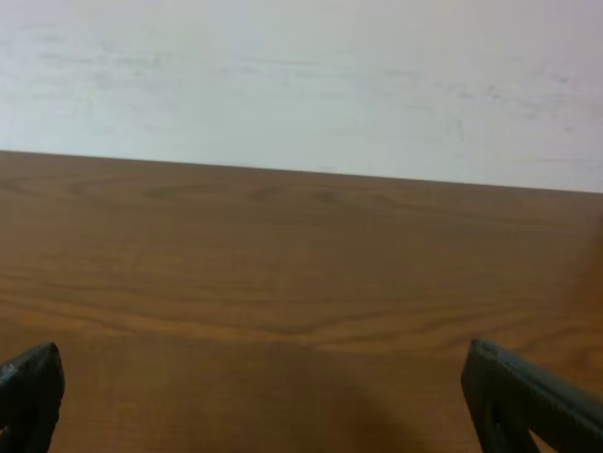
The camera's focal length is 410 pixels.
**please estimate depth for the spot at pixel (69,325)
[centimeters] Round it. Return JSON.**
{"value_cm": 30}

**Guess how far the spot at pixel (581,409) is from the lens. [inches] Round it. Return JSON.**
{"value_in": 3}

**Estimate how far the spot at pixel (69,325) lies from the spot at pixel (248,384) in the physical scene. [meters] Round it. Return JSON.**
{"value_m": 0.15}

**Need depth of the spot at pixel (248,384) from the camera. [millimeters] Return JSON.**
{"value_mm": 283}

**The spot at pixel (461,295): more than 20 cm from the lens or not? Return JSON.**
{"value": true}

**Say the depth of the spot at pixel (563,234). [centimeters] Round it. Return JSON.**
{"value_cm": 54}

